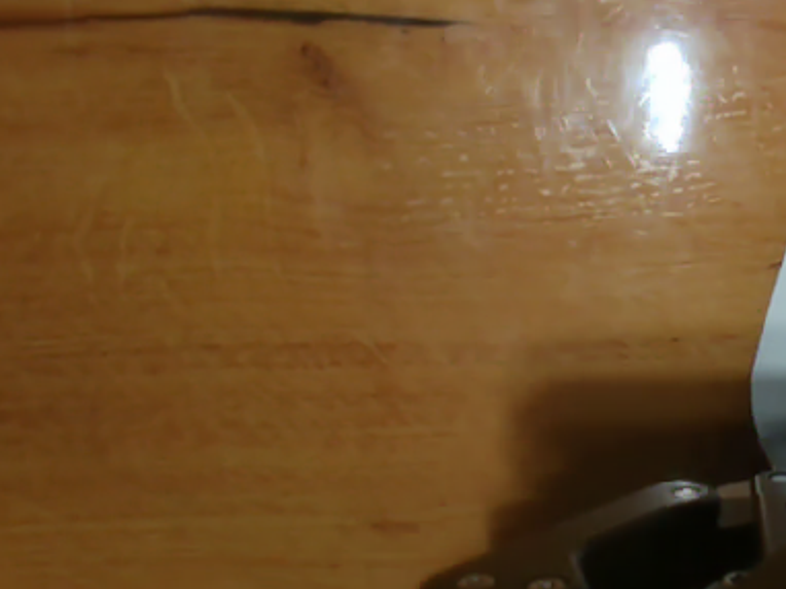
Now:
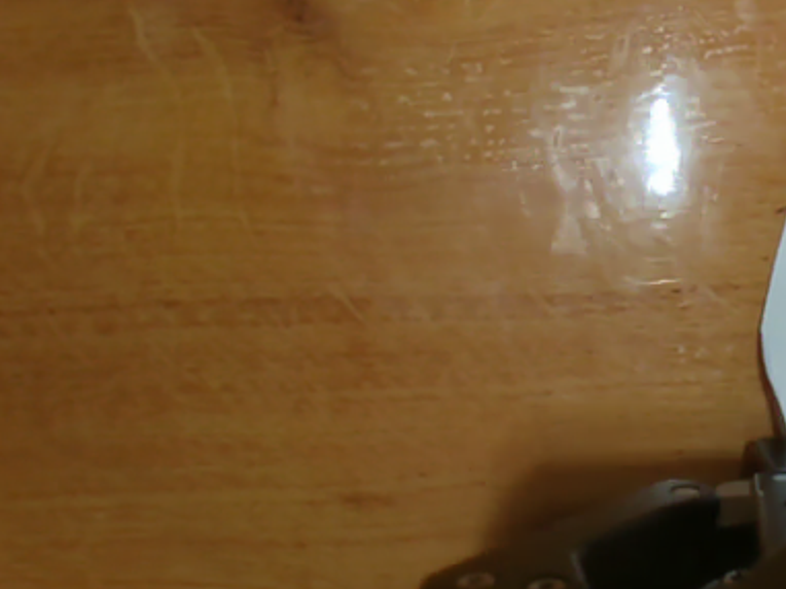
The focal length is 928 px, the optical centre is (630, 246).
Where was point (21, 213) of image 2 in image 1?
[72, 264]
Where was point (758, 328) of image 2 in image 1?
[750, 372]
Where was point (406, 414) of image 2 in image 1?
[427, 449]
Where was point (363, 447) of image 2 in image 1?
[388, 478]
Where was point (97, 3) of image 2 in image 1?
[136, 67]
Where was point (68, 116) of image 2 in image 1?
[113, 174]
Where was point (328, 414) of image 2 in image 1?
[356, 449]
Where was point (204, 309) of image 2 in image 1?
[243, 353]
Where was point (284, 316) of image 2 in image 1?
[316, 359]
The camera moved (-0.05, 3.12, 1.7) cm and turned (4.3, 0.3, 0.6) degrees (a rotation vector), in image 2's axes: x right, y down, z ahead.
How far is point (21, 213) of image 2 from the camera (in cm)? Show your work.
In image 1: (72, 264)
Lens distortion: small
Without the rotation = (72, 264) rotated by (-4.3, -0.3, -0.6) degrees = (63, 340)
Parallax in y = 340 − 213 = 127 px
Pixels from centre = 340 − 246 = 94 px
Depth = (focal length × move down − pixels from centre × move ahead) ÷ parallax = (928 × 3.12 − 94 × 1.7) ÷ 127 = (2895.36 − 159.8) ÷ 127 = 2735.56 ÷ 127 = 21.5 cm
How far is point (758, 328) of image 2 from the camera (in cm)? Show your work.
In image 1: (750, 372)
Lens distortion: small
Without the rotation = (750, 372) rotated by (-4.3, -0.3, -0.6) degrees = (748, 442)
Parallax in y = 442 − 328 = 114 px
Pixels from centre = 442 − 246 = 196 px
Depth = (focal length × move down − pixels from centre × move ahead) ÷ parallax = (928 × 3.12 − 196 × 1.7) ÷ 114 = (2895.36 − 333.2) ÷ 114 = 2562.16 ÷ 114 = 22.5 cm
